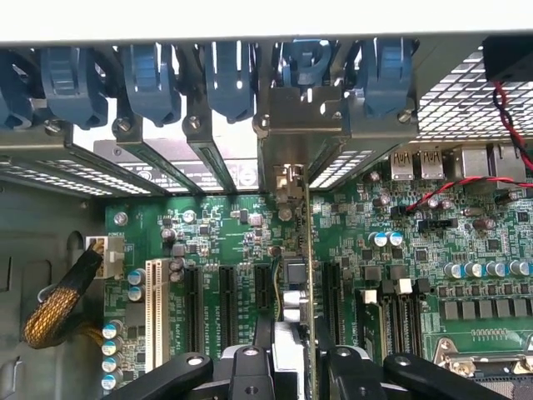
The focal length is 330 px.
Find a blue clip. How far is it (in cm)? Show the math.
Pixel: (230, 78)
Edges: (206, 83), (250, 80)
Span in the image = sqrt((250 - 206)**2 + (83 - 80)**2) = 44 px
Actual span ~ 1.1 cm
Distance from the camera = focal length * actual span / span in the image = 330 * 1.1 / 44 = 8.3 cm
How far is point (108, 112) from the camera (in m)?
0.091
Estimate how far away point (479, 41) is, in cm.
8.2
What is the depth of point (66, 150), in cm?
9.6
